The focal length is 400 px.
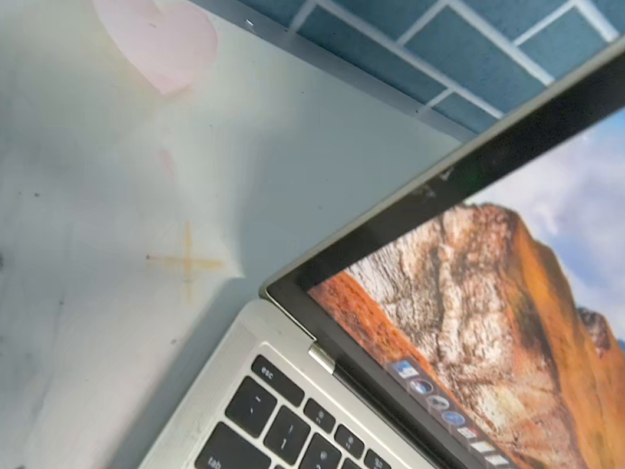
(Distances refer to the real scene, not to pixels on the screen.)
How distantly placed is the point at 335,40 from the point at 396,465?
237 millimetres

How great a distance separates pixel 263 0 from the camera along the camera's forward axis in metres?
0.239

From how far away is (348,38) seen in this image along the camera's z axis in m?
0.267

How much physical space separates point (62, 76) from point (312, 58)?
0.150 metres

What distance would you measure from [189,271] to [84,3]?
0.348 ft

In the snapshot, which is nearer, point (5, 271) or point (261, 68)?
point (5, 271)

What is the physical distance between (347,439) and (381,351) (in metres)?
0.043

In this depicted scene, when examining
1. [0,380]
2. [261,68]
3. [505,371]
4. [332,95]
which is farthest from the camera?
[332,95]

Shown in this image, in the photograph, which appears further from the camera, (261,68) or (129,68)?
(261,68)

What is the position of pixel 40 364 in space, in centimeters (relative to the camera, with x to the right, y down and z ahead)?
(-8.5, 3.8, 12.0)

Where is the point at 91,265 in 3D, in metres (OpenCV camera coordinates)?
(-0.077, 0.011, 0.137)

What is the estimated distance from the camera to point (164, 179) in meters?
0.161

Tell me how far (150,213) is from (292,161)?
7.6 centimetres

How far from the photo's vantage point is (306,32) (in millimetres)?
261

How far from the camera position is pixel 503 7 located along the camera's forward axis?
0.835 ft

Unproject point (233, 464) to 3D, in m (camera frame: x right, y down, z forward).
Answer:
(-0.029, 0.079, 0.138)

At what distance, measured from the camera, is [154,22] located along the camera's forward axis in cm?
18.0

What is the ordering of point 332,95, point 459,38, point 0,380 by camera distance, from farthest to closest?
point 459,38 > point 332,95 > point 0,380

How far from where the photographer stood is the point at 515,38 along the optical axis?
27.5 centimetres

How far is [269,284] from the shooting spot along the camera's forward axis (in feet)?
0.526

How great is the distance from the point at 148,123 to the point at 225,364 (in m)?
0.095

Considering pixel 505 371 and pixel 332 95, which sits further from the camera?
pixel 332 95

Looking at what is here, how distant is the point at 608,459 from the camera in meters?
0.152
